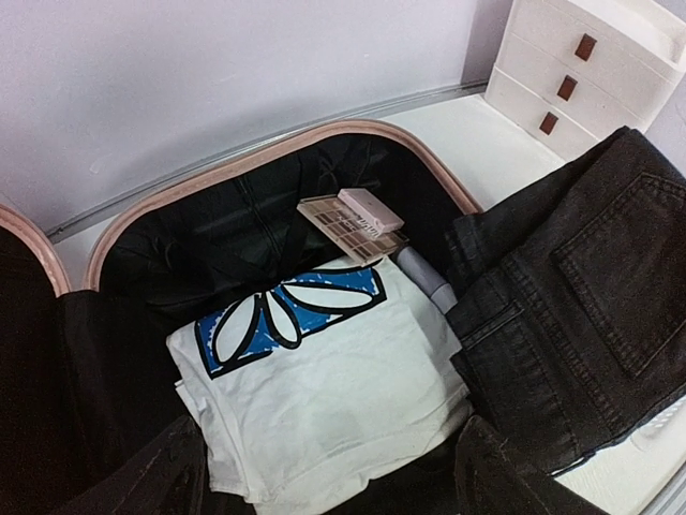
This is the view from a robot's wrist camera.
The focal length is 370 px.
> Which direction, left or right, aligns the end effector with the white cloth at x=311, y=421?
left
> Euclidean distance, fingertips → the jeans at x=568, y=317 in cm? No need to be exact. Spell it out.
twenty-four centimetres
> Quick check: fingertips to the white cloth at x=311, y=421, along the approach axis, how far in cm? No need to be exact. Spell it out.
seventeen centimetres
